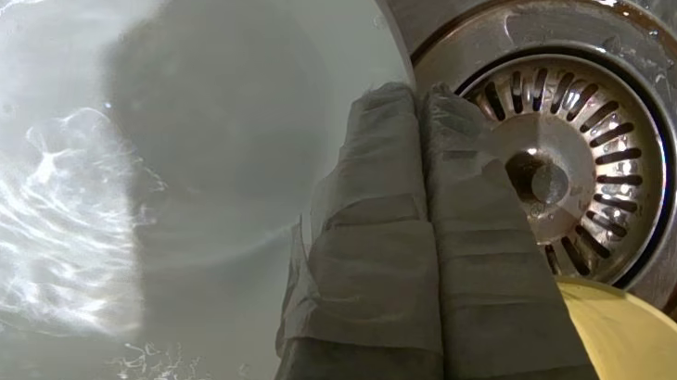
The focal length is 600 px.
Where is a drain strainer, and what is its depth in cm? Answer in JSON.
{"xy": [574, 134], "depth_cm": 19.3}
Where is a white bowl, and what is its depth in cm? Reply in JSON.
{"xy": [80, 35], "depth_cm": 16.1}
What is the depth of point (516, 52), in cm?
18.5
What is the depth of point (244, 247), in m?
0.177
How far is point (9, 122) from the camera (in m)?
0.162
